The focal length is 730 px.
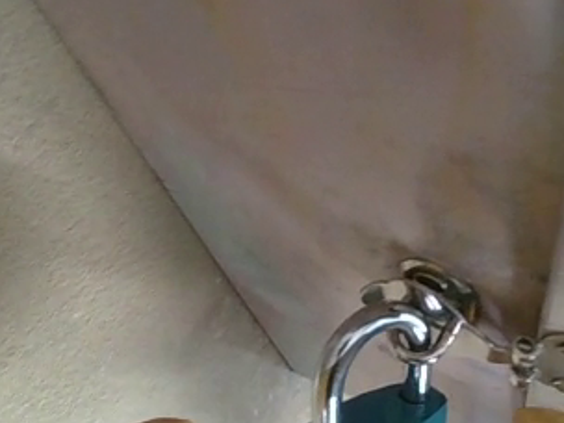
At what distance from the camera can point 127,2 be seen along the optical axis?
0.084m

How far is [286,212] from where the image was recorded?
11.4cm

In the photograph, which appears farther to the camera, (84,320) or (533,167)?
(84,320)

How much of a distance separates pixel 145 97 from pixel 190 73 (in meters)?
0.015

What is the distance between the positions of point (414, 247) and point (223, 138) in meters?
0.031

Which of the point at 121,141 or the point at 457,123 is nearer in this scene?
the point at 457,123

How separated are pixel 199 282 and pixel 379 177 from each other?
0.249 feet

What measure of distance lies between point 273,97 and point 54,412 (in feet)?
0.241

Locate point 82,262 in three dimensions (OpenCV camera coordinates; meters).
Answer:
(-0.032, 0.008, 0.121)

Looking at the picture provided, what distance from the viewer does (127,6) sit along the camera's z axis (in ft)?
0.279

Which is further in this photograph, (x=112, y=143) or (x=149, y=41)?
(x=112, y=143)

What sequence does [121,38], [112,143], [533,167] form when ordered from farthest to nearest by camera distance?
[112,143] > [121,38] > [533,167]

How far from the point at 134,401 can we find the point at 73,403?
0.065 feet

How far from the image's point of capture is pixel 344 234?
109 millimetres

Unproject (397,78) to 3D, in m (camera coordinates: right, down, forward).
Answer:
(0.011, -0.013, 0.070)

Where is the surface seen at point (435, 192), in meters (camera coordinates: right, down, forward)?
(0.018, -0.002, 0.085)

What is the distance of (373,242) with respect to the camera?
10.6 centimetres

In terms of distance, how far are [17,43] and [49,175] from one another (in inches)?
0.81

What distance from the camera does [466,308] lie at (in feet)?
0.342

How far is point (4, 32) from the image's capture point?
0.306 feet

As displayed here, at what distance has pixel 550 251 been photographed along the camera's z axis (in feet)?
0.266

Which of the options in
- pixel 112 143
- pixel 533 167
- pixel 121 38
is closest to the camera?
pixel 533 167

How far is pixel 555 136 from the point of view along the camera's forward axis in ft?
0.211
